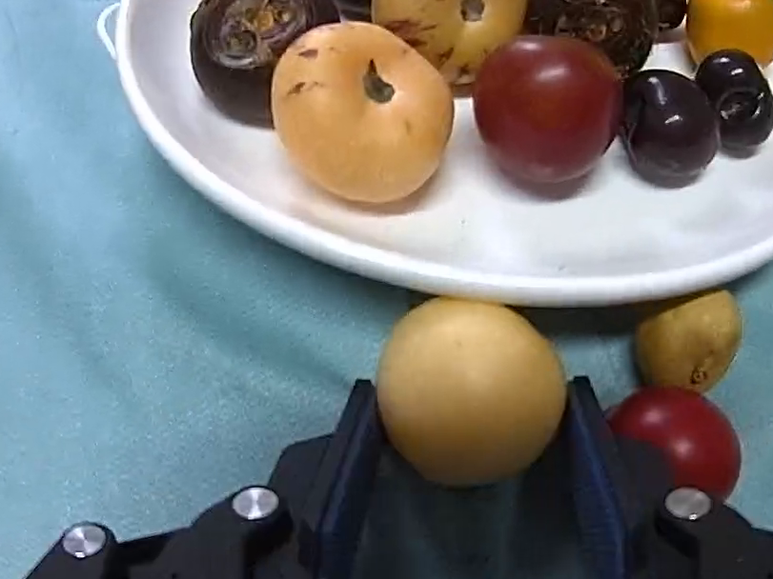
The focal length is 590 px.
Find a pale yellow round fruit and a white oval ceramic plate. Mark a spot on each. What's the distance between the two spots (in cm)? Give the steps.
Pale yellow round fruit: at (472, 390), depth ≈ 10.3 cm
White oval ceramic plate: at (241, 212), depth ≈ 11.4 cm
Offset across the image ≈ 5.7 cm
Depth offset = 11.4 − 10.3 = 1.1 cm
Straight-line distance = √(offset across the image² + depth offset²) = √(5.7² + 1.1²) = 5.8 cm
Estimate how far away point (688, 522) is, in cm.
7.2
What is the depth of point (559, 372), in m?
0.11
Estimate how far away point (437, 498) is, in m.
0.12
